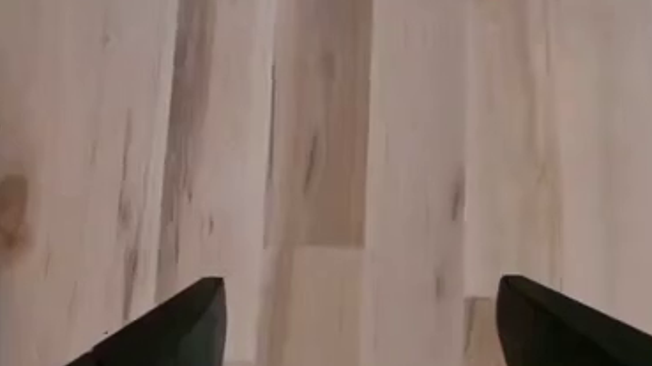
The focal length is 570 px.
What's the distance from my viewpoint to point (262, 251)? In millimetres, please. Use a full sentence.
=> Relative to the camera, point (262, 251) sits at a depth of 248 millimetres.
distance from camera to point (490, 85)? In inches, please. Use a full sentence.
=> The z-distance from the camera to point (490, 85) is 11 inches.
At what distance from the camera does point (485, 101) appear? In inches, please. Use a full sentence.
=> Point (485, 101) has a depth from the camera of 10 inches.
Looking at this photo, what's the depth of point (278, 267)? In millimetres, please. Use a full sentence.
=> The camera is separated from point (278, 267) by 248 millimetres.
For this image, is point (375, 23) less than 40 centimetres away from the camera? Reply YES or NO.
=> YES
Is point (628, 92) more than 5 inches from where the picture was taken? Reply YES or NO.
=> YES
